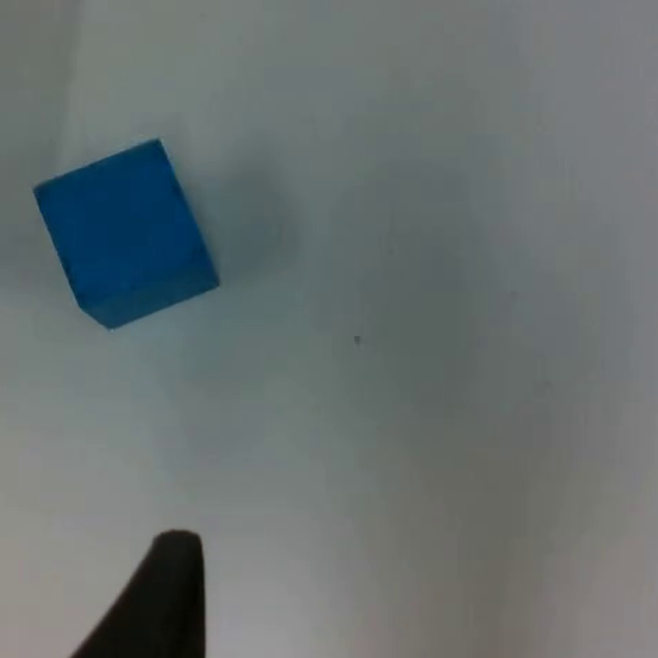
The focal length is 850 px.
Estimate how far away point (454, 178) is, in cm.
35.0
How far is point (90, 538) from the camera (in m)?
0.334
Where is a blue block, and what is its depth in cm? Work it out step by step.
Location: (128, 244)
Opposite edges: (96, 163), (155, 310)
Apparent span = sqrt((155 - 96)^2 + (310 - 163)^2) = 158 px
Real span: about 6.0 cm
Depth = focal length * real span / apparent span = 850 * 6.0 / 158 = 32.3 cm
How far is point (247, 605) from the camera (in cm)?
32.6
